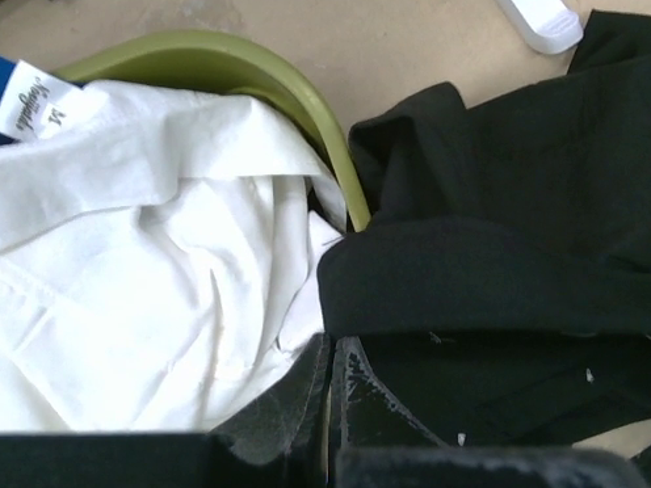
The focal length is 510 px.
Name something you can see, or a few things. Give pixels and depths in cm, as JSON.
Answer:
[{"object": "shirt", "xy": [554, 228], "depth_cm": 26.5}, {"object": "green basket", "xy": [267, 70], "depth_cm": 22.3}]

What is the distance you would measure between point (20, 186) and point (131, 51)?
2.91 inches

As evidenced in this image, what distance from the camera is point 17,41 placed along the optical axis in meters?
0.419

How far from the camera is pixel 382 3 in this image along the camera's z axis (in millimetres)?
386

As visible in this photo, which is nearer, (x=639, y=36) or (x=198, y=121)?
(x=198, y=121)

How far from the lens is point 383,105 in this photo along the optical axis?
1.263 ft

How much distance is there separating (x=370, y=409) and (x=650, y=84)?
10.16 inches

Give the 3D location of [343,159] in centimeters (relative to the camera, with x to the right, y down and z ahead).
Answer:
(0.8, -3.6, 21.9)

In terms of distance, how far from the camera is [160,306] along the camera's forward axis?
23.5 cm

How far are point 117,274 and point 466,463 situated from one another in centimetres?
22.7

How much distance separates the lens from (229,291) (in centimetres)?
24.1

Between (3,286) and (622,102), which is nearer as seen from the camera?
(3,286)

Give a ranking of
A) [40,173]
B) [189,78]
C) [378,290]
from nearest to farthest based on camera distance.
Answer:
1. [378,290]
2. [40,173]
3. [189,78]

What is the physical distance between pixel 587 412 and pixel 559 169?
163 millimetres

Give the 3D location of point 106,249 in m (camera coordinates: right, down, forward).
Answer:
(-0.098, 0.003, 0.236)

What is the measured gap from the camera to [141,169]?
233 mm

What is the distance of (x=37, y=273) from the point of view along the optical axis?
230mm

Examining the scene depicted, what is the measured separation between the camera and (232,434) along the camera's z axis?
0.250 feet
